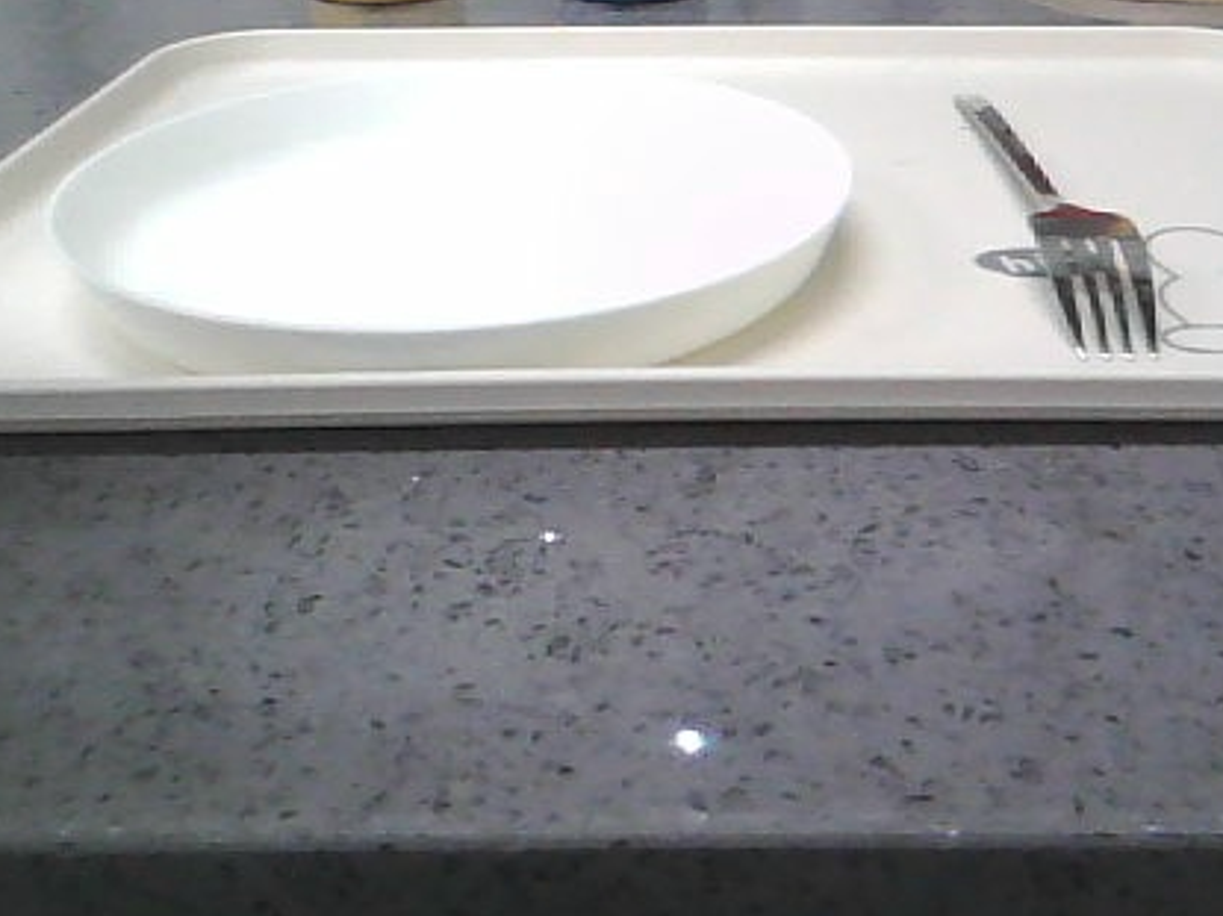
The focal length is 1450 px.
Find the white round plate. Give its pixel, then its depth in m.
(187, 228), 0.364 m
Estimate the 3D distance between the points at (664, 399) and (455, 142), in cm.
18.4
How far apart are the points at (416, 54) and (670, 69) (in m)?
0.088
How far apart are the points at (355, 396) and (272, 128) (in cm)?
16.2
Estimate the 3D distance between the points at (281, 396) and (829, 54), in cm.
28.8
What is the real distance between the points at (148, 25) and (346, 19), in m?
0.321
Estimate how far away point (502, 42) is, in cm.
50.5
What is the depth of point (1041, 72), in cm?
50.3
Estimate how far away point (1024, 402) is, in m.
0.266
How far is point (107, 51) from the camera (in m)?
0.871
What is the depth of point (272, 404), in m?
0.265
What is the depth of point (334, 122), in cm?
41.1
